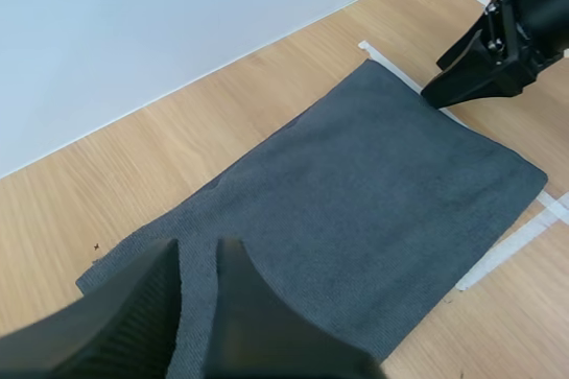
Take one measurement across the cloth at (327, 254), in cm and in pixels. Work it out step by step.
Physical span ≈ 19.9 cm
Edge pixels: (251, 150), (395, 346)
Span in the image = √((395 − 251)² + (346 − 150)²) = 243 px
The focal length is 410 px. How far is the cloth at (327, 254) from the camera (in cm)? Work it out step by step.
Distance = focal length × physical span / span in the image = 410 × 19.9 / 243 = 33.6 cm
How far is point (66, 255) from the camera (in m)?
0.343
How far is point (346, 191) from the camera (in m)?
0.355
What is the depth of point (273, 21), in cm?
44.0
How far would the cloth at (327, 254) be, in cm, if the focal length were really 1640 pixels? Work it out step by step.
Distance = focal length × physical span / span in the image = 1640 × 19.9 / 243 = 134.3 cm
